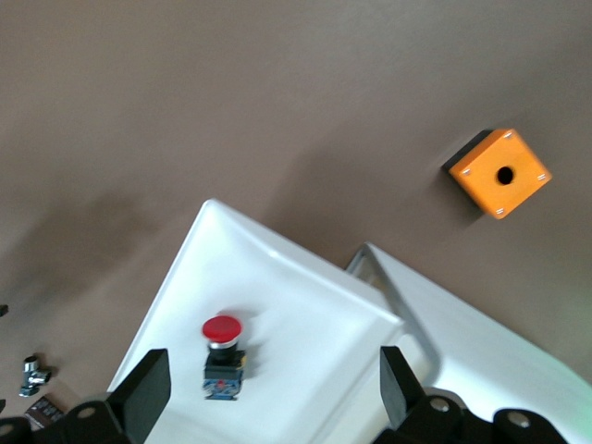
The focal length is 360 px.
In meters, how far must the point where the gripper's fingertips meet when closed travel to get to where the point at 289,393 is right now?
0.26

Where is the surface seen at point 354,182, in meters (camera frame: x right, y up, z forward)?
(0.076, 0.054, 0.478)

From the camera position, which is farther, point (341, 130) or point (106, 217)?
point (106, 217)

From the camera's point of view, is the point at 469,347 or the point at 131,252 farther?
the point at 131,252

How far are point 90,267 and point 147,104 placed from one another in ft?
0.83

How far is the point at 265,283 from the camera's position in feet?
1.16

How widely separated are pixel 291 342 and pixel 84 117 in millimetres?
393

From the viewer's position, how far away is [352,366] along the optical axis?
35.5 centimetres

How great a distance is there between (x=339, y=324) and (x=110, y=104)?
39.7 centimetres

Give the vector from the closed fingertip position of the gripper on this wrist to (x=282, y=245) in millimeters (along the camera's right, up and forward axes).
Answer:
(-2, 41, 142)

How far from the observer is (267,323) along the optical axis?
36.5 centimetres

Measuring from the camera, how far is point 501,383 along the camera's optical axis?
0.26m

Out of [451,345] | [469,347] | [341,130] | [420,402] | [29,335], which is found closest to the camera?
[420,402]

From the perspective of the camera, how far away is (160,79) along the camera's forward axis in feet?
1.48

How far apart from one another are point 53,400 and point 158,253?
33.3cm

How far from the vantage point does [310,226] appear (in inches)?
19.49

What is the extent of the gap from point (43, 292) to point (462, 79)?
660 millimetres

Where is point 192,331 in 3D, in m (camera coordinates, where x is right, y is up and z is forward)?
(-0.109, -0.112, 0.370)

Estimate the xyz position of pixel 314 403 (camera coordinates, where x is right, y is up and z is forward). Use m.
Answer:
(0.018, -0.195, 0.385)

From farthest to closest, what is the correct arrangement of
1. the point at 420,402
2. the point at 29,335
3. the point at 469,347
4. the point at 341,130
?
the point at 29,335
the point at 341,130
the point at 469,347
the point at 420,402

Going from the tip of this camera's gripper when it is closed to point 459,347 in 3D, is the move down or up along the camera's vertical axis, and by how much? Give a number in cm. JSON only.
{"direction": "down", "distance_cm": 3.8}

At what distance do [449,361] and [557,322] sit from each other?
40.3 centimetres

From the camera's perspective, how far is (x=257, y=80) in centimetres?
44.9

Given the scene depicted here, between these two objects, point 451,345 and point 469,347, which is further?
point 469,347

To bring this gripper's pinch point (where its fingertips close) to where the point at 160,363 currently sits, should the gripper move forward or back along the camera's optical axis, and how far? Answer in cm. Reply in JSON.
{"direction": "back", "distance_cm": 2.4}

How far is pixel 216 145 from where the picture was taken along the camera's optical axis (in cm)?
47.1

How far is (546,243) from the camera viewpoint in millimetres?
492
